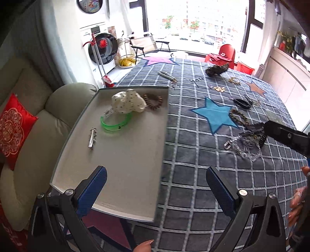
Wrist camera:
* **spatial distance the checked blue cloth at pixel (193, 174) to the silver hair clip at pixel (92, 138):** 21.9 cm.
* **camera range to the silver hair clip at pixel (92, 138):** 23.7 cm.
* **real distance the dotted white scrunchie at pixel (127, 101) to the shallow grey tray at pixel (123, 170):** 14.0 cm.
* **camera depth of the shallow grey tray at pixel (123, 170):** 20.0 cm.
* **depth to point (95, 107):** 30.0 cm.
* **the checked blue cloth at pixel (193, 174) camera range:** 19.2 cm.
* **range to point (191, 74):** 40.9 cm.
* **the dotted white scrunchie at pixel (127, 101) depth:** 24.4 cm.
